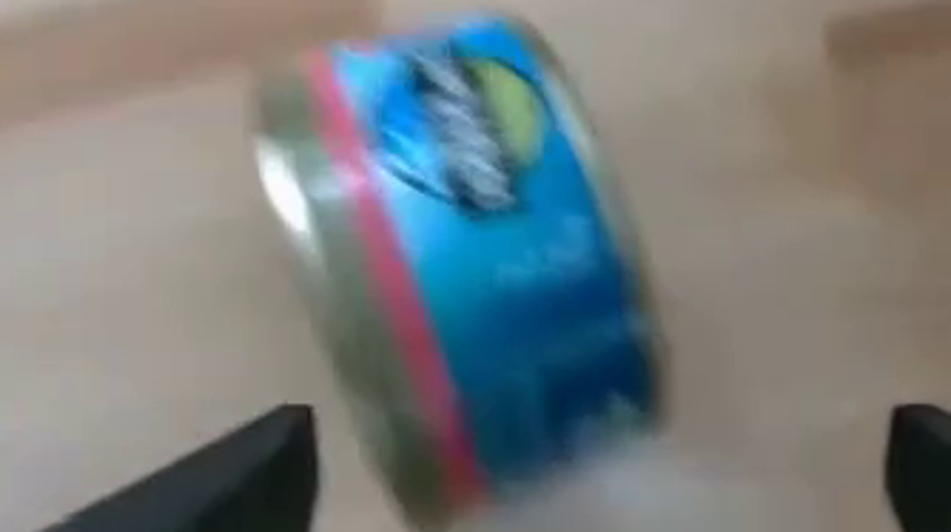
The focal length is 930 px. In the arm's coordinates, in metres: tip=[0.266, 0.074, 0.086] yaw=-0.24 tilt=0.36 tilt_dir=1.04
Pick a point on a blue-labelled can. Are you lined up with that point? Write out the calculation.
Blue-labelled can: pixel (456, 274)
Where the gripper would land: (580, 416)
Offset right in the picture ~ -0.017 m
Offset up in the picture ~ 0.019 m
Picture right, in the arm's axes = (cos(yaw), sin(yaw)) = (cos(-0.24), sin(-0.24)) = (0.971, -0.238)
Picture up, in the arm's axes = (-sin(yaw), cos(yaw)) = (0.238, 0.971)
Move = offset right * picture right + offset up * picture up = -0.017 * (0.971, -0.238) + 0.019 * (0.238, 0.971) = (-0.012, 0.022) m
Goal = tip + move = (0.266, 0.074) + (-0.012, 0.022) = (0.254, 0.096) m
Length of the move = sqrt((-0.012)**2 + 0.022**2) = 0.025 m
Lined up (within 0.02 m)? 0.025 >= 0.02, so no
